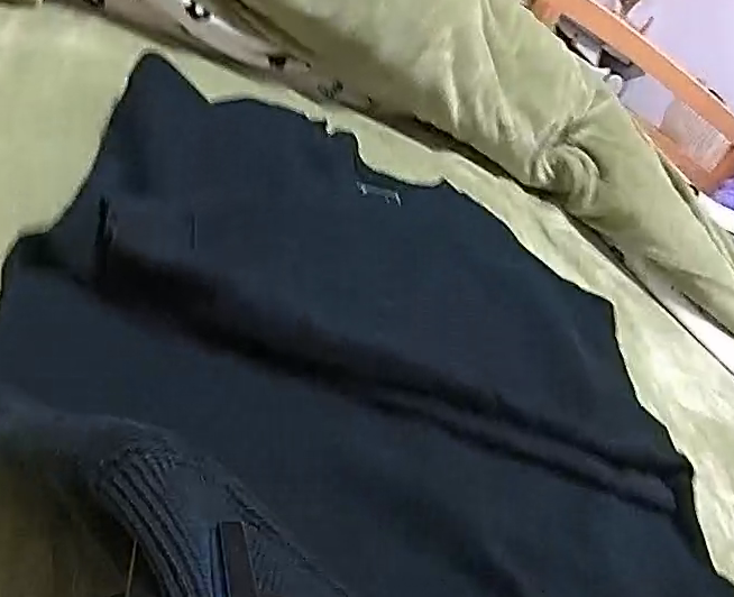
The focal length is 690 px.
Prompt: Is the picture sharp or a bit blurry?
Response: It is a bit blurry, with fine details looking soft and smeared.

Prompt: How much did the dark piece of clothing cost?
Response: The photo doesn't show a price, so I can't tell what it cost.

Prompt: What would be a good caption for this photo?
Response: A dark garment lies spread out on pale green bedding.

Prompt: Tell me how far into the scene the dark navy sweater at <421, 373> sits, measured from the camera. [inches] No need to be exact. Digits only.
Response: 16

